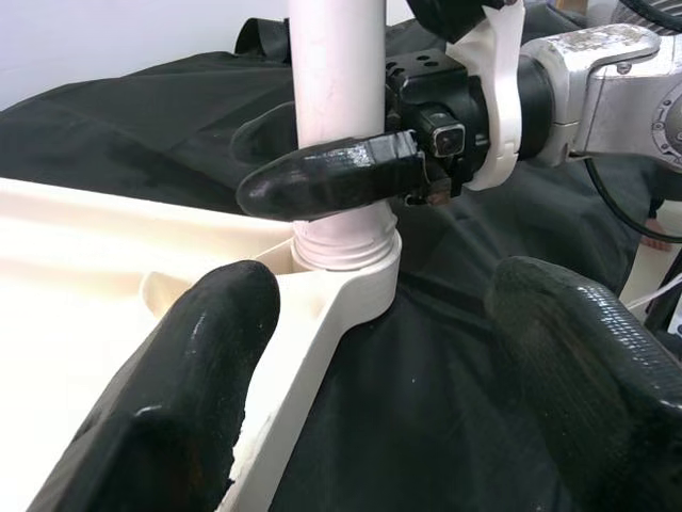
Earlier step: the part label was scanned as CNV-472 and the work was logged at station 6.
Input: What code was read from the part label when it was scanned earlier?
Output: The part label was scanned as CNV-472.
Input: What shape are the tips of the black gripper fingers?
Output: Rounded
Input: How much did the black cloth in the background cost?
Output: I can't tell the cloth's price from this photo.
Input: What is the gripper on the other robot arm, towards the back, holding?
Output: A white pole
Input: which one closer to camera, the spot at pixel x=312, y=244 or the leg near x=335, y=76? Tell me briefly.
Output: Pretty sure it's the leg near x=335, y=76.
